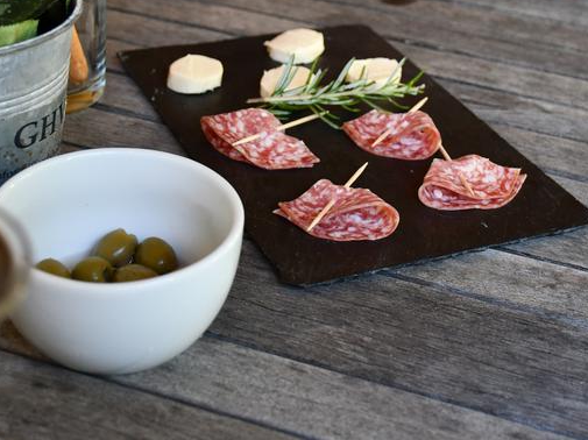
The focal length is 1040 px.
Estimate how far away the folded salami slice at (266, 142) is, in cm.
91.8
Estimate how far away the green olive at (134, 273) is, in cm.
68.5
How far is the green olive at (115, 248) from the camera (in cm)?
72.1
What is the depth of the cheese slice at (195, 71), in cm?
102.3
